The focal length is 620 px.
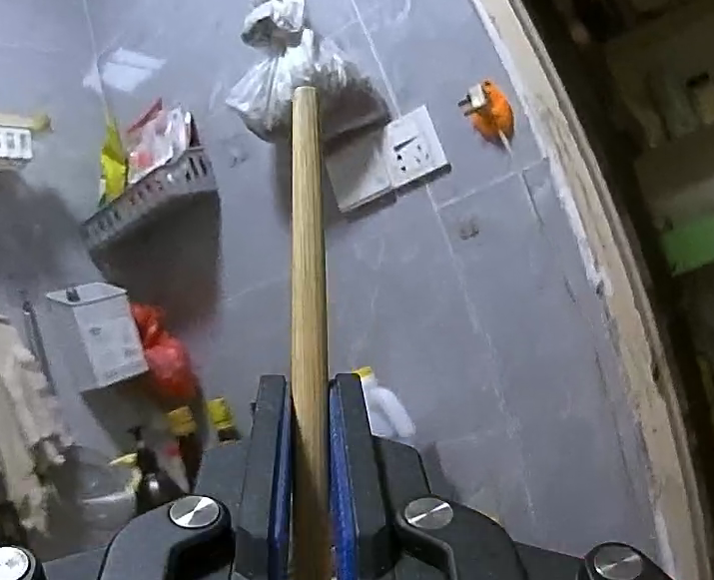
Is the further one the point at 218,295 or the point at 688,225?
the point at 688,225

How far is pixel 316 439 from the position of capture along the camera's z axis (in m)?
0.11

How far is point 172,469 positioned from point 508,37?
2.569 feet

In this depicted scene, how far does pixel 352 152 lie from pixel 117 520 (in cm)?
66.8

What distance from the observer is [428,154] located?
78.3 cm

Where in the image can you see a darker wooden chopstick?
(307, 267)

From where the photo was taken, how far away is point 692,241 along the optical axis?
5.337 ft

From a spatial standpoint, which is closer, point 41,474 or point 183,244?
point 41,474

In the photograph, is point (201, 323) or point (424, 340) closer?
point (424, 340)

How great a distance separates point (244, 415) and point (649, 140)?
5.033 ft

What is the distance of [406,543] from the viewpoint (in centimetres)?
8.0

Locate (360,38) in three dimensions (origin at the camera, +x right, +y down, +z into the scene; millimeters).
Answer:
(10, -355, 821)

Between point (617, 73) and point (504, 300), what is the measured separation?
1.44 m

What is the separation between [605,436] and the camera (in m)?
0.70

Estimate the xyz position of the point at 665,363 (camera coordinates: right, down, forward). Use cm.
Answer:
(38.9, 9.9, 70.3)

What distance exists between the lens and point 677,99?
1716mm

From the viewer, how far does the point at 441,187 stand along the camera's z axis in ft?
2.57

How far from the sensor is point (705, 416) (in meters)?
1.35
